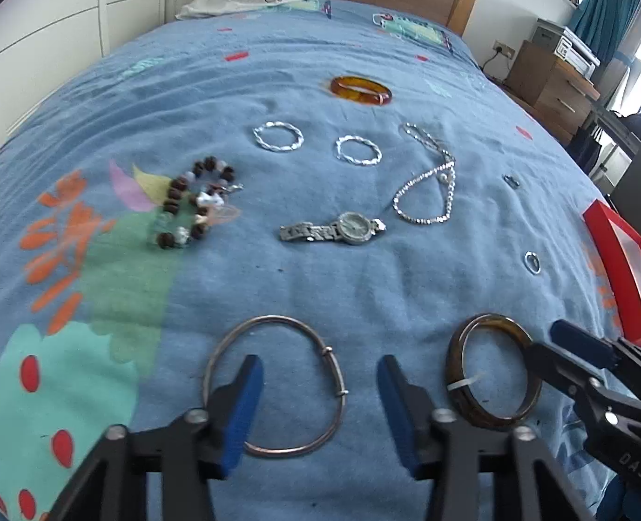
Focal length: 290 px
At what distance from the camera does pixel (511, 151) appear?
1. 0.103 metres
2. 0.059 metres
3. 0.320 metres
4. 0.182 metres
3
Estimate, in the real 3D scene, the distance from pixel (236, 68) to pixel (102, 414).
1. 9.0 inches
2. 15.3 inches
2
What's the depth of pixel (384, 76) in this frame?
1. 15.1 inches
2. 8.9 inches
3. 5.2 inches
1
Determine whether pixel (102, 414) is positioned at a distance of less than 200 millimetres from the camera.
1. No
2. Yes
2
